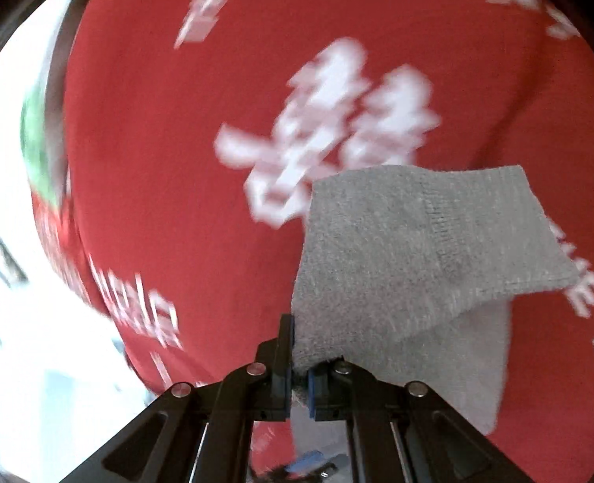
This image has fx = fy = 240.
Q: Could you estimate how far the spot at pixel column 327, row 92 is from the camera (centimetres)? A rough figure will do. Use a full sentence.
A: The spot at pixel column 327, row 92 is at a depth of 20 centimetres.
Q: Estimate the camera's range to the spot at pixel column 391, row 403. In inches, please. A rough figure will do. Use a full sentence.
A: In this image, the depth of the spot at pixel column 391, row 403 is roughly 2 inches.
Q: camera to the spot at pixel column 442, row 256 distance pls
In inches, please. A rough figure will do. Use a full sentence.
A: The spot at pixel column 442, row 256 appears at a camera distance of 4 inches.
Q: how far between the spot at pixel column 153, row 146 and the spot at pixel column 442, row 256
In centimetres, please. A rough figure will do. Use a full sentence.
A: The estimated distance from the spot at pixel column 442, row 256 to the spot at pixel column 153, row 146 is 34 centimetres.
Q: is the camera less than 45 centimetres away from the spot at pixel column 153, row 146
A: yes
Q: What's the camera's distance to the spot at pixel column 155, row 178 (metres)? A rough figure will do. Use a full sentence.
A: The spot at pixel column 155, row 178 appears at a camera distance of 0.30 metres.
